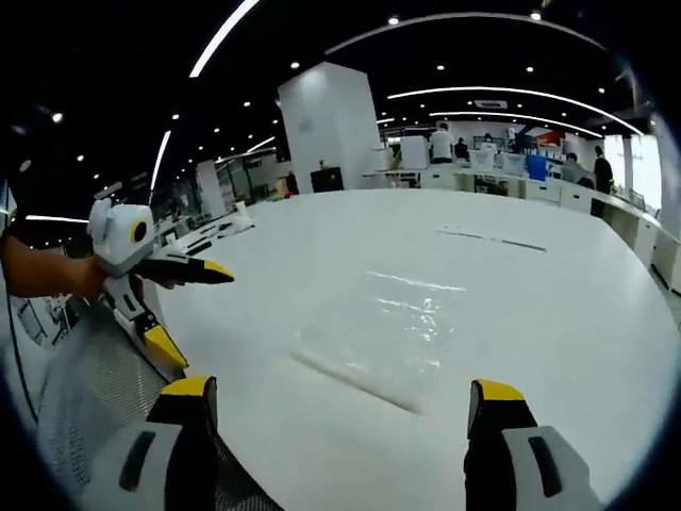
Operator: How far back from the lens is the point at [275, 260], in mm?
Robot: Approximately 523 millimeters.
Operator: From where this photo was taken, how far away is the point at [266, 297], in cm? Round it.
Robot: Approximately 38 centimeters.
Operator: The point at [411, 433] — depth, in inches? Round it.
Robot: Approximately 6 inches.
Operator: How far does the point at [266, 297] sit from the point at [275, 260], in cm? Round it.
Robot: Approximately 16 centimeters.
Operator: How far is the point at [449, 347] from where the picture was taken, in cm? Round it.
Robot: Approximately 22 centimeters.
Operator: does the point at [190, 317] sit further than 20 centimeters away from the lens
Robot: Yes.
